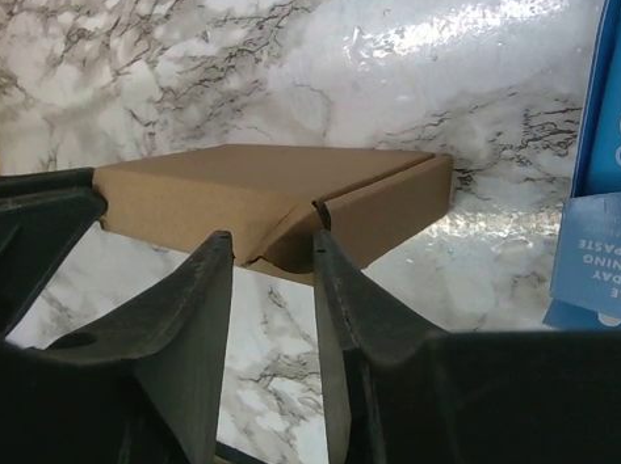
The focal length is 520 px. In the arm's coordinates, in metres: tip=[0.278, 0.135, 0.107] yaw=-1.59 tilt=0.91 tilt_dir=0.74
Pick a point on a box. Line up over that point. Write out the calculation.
Box: at (269, 194)
Spot straight below the gripper: (278, 239)
Gap right in the picture ≈ -0.009 m
Gap up in the picture ≈ 0.010 m
Picture right, in the arm's axes = (cos(yaw), sin(yaw)) = (cos(-1.59), sin(-1.59)) = (-0.019, -1.000)
Picture up, in the arm's axes = (-sin(yaw), cos(yaw)) = (1.000, -0.019)
Move = gap right × picture right + gap up × picture up = -0.009 × (-0.019, -1.000) + 0.010 × (1.000, -0.019) = (0.010, 0.009) m
New position = tip + move = (0.278, 0.135) + (0.010, 0.009) = (0.288, 0.144) m
Distance to move = √(0.010² + 0.009²) = 0.013 m
Lined up already (within 0.02 m)? 0.013 < 0.02, so yes
